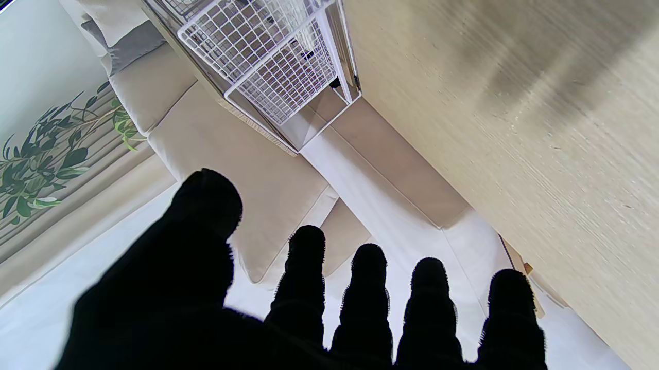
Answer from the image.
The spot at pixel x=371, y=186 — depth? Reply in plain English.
From the viewpoint of this photo, the spot at pixel x=371, y=186 is 50.9 cm away.
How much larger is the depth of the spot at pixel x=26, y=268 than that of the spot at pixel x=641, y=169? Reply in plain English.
Behind the spot at pixel x=641, y=169, at a greater camera distance, sits the spot at pixel x=26, y=268, by 47.0 cm.
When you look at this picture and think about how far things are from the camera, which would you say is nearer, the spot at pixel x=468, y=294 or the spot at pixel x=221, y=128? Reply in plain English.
Between the spot at pixel x=468, y=294 and the spot at pixel x=221, y=128, the one more in the foreground is the spot at pixel x=468, y=294.
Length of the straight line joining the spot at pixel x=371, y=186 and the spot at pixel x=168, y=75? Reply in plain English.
Measured point to point, the spot at pixel x=371, y=186 and the spot at pixel x=168, y=75 are 51.4 cm apart.
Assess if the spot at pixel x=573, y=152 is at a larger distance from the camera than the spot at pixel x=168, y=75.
No
